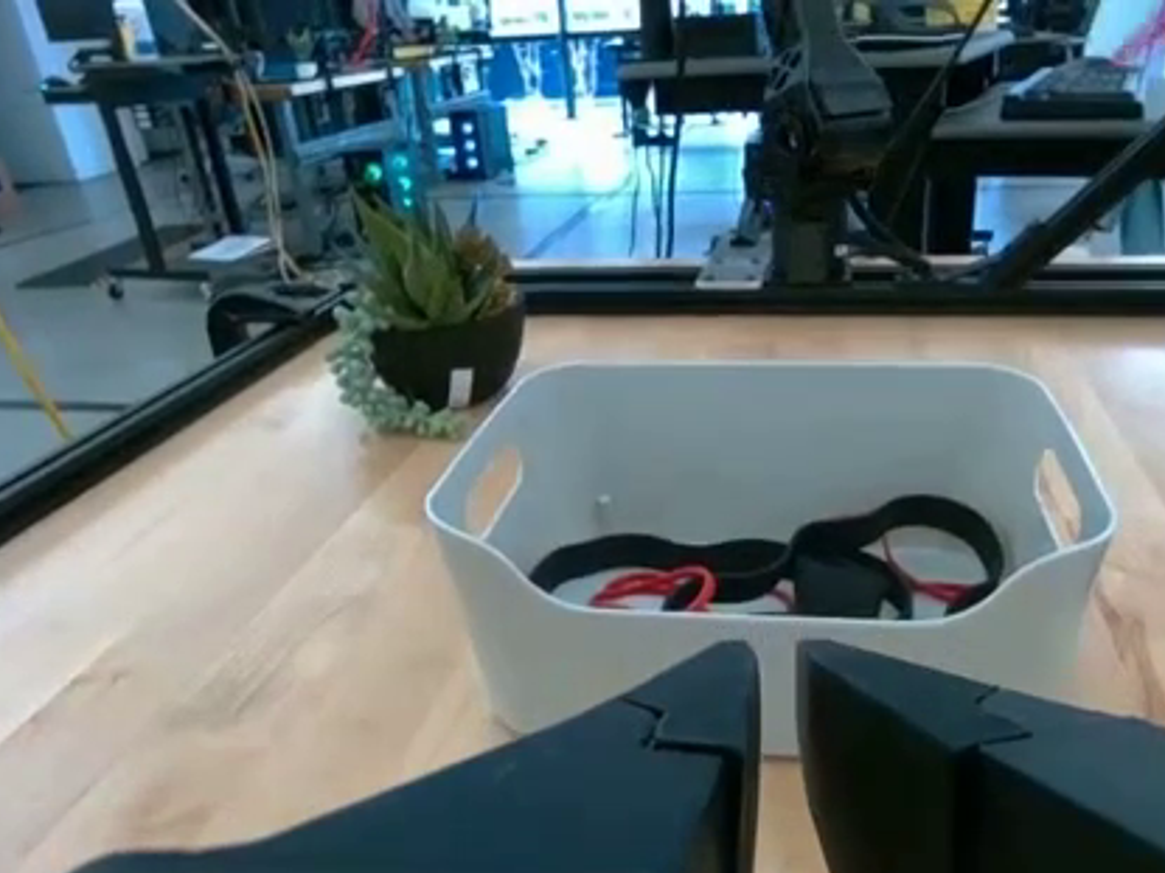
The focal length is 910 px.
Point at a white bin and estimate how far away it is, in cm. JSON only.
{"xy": [703, 453], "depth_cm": 37.1}
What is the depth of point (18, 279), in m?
4.196
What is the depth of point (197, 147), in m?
3.772
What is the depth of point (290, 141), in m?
3.900
